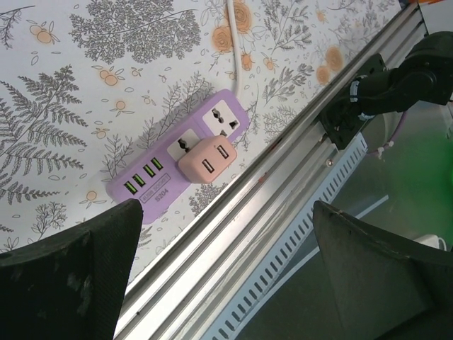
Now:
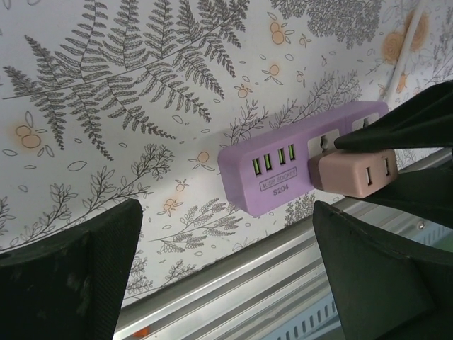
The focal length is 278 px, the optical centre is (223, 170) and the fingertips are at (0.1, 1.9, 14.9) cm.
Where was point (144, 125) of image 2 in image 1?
[26, 194]
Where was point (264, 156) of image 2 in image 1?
[133, 177]
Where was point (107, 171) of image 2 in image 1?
[12, 240]
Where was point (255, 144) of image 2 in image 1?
[125, 169]
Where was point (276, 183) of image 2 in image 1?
[155, 192]
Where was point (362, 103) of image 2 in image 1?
[215, 94]
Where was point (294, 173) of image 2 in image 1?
[167, 177]
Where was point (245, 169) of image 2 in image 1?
[121, 193]
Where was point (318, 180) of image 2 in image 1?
[186, 177]
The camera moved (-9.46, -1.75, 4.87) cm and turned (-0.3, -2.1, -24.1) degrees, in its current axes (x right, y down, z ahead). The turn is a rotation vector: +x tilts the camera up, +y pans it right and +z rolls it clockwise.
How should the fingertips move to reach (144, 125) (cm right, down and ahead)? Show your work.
Match in image 1: (26, 194)
Lens distortion: small
With the camera's turn undone = (26, 194) rotated by (0.3, 2.1, 24.1) degrees = (48, 114)
Shift in x = 48 - 144 = -96 px
Pixels from centre = 48 - 223 = -175 px
Depth = (focal length × move right - pixels from centre × move ahead) / shift = (278 × (-9.46) - (-175) × 4.87) / (-96) = (-2629.88 - (-852.25)) / (-96) = -1777.63 / (-96) = 18.5 cm
Right of the camera = (x - centre x) × depth / focal length = (144 - 223) × 18.5 / 278 = -5.3 cm
Down from the camera = (y - centre y) × depth / focal length = (125 - 170) × 18.5 / 278 = -3.0 cm
Offset = (right, down, depth) - fingertips = (-5.3, -3.0, 18.5) - (0.1, 1.9, 14.9) = (-5.4, -4.9, 3.6) cm
Between the fingers? no
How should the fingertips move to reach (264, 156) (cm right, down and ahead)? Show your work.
Match in image 1: (133, 177)
Lens distortion: small
With the camera's turn undone = (133, 177) rotated by (0.3, 2.1, 24.1) degrees = (149, 141)
Shift in x = 149 - 264 = -115 px
Pixels from centre = 149 - 223 = -74 px
Depth = (focal length × move right - pixels from centre × move ahead) / shift = (278 × (-9.46) - (-74) × 4.87) / (-115) = (-2629.88 - (-360.38)) / (-115) = -2269.5 / (-115) = 19.7 cm
Right of the camera = (x - centre x) × depth / focal length = (264 - 223) × 19.7 / 278 = 2.9 cm
Down from the camera = (y - centre y) × depth / focal length = (156 - 170) × 19.7 / 278 = -1.0 cm
Offset = (right, down, depth) - fingertips = (2.9, -1.0, 19.7) - (0.1, 1.9, 14.9) = (2.8, -2.9, 4.8) cm
Between the fingers? no
